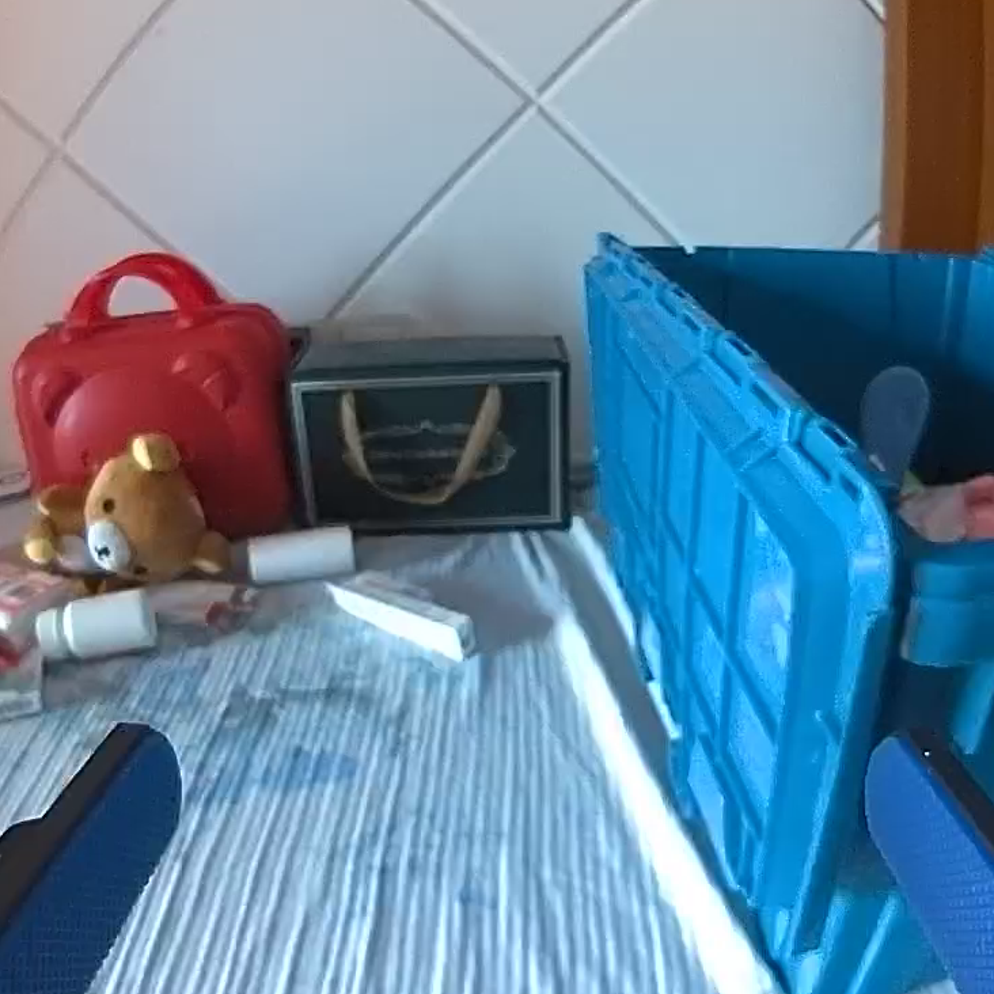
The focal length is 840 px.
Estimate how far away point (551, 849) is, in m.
0.48
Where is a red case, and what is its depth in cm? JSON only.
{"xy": [197, 371], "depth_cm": 74.8}
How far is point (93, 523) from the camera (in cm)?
68.5
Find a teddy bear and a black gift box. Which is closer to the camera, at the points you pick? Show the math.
Teddy bear: at (136, 523), depth ≈ 68.6 cm
Black gift box: at (386, 420), depth ≈ 80.1 cm
Compare the depths: 68.6 < 80.1
Closer to the camera: teddy bear
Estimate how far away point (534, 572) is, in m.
0.77
